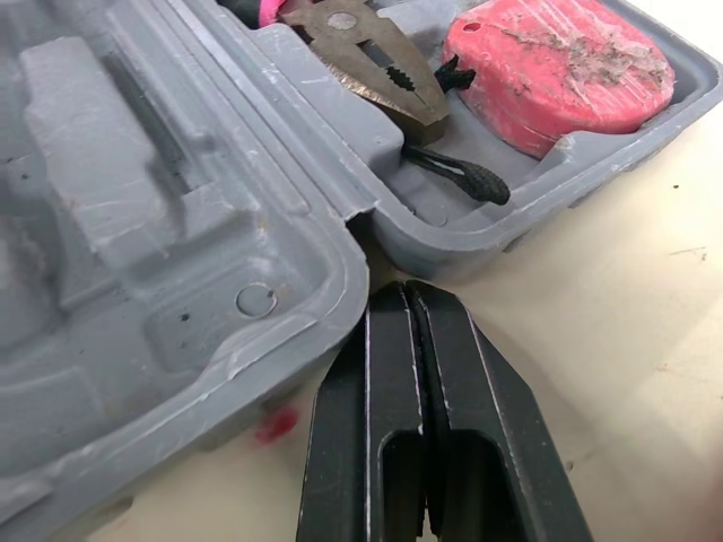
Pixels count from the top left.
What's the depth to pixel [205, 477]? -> That's 7.7 cm.
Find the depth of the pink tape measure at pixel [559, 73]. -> Its depth is about 11.5 cm.
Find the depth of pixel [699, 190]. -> Depth: 12.2 cm.
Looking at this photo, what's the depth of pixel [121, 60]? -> About 11.1 cm.
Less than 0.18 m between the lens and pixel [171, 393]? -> yes
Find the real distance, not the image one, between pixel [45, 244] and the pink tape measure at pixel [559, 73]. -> The distance is about 12.7 cm.
